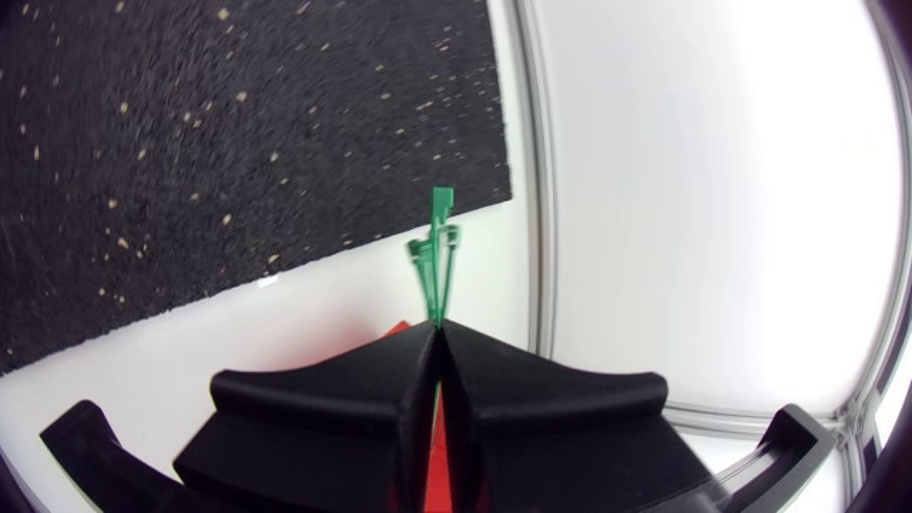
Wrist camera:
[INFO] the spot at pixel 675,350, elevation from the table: 26.3 centimetres
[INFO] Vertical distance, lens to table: 19.6 centimetres
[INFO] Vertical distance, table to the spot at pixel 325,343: 0.0 centimetres
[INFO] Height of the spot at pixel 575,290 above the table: 6.7 centimetres
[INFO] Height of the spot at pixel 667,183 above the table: 21.5 centimetres
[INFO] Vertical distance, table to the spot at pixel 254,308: 0.0 centimetres
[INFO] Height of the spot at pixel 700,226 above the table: 27.0 centimetres
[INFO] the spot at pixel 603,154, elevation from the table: 11.3 centimetres
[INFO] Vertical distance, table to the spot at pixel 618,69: 15.0 centimetres
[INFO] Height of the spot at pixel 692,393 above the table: 32.4 centimetres
